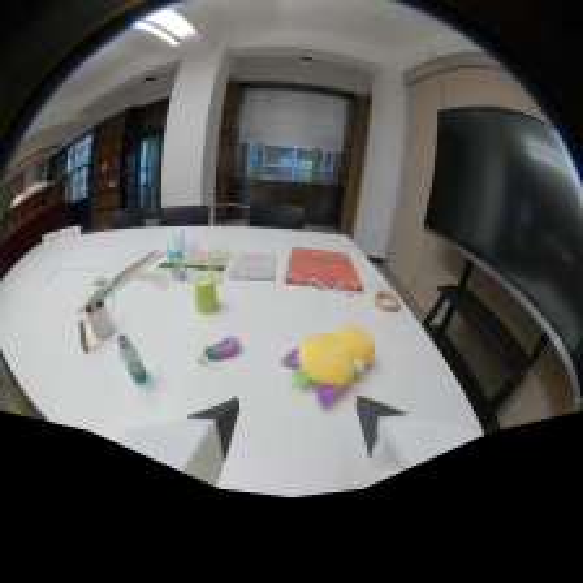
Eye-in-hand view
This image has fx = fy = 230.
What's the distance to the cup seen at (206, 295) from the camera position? Roughly 23.7 inches
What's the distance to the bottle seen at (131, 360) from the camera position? Roughly 13.8 inches
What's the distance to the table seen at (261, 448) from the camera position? Roughly 12.4 inches
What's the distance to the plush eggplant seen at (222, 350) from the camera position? Roughly 18.9 inches
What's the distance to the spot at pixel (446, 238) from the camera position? Roughly 51.6 inches
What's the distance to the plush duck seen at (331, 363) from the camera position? Roughly 16.2 inches
